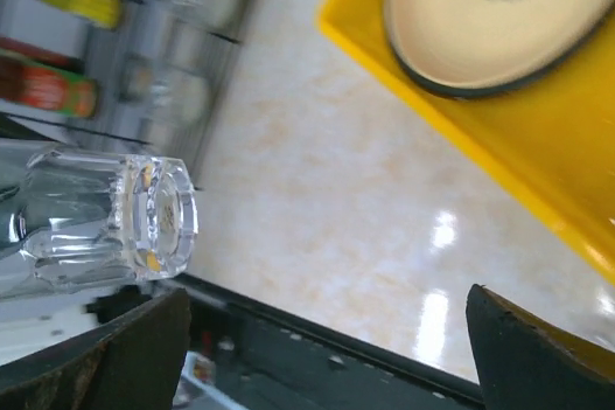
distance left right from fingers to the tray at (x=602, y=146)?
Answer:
18.8 cm right
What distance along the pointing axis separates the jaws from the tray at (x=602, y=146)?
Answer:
17.1 cm
